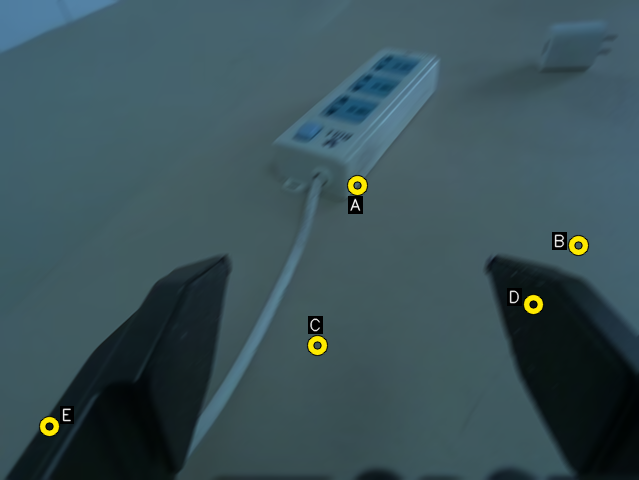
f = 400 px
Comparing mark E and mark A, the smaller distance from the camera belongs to mark E.
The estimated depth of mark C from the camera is 184 millimeters.
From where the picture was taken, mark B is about 220 millimeters away.
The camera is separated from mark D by 82 millimeters.
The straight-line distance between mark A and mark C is 119 millimeters.
